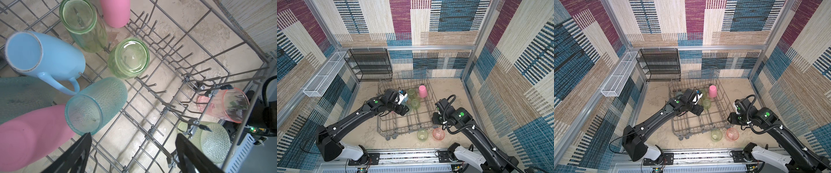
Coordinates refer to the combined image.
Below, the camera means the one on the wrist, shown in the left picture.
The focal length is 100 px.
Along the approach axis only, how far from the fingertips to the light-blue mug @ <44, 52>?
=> The light-blue mug @ <44, 52> is 9 centimeters ahead.
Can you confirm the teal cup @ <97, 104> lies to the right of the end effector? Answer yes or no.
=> no
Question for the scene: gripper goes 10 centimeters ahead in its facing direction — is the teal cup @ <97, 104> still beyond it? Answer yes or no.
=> no
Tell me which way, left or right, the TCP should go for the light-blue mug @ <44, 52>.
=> Left!
